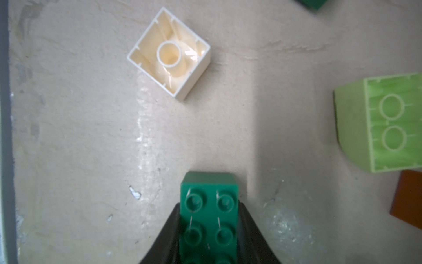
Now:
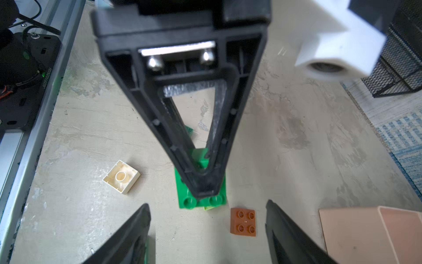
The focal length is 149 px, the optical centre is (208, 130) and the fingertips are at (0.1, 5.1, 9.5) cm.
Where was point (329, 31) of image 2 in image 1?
out of view
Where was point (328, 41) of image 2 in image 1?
out of view
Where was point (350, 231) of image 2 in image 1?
out of view
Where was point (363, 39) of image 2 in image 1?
out of view
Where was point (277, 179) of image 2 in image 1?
out of view
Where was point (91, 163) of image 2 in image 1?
[107, 24]
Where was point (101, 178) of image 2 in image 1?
[127, 55]
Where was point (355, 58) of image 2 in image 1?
out of view
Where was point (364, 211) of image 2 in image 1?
out of view
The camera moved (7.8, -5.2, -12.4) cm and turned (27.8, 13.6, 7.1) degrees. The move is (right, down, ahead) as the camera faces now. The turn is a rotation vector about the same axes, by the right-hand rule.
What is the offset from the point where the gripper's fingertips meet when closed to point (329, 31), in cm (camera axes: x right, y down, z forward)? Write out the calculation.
Match in image 1: out of view, so can't triangulate
Depth ≈ 8.0 cm
Right of the camera ≈ 6.6 cm
Down from the camera ≈ -5.0 cm
Offset = (right, down, depth) - fingertips = (6.6, -5.0, 8.0) - (0.1, 5.1, 9.5) = (6.5, -10.1, -1.5) cm
Between the fingers? no
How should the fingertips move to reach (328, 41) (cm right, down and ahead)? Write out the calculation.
Match in image 1: out of view, so can't triangulate
Depth ≈ 8.2 cm
Right of the camera ≈ 6.7 cm
Down from the camera ≈ -4.6 cm
Offset = (right, down, depth) - fingertips = (6.7, -4.6, 8.2) - (0.1, 5.1, 9.5) = (6.6, -9.7, -1.3) cm
Between the fingers? no
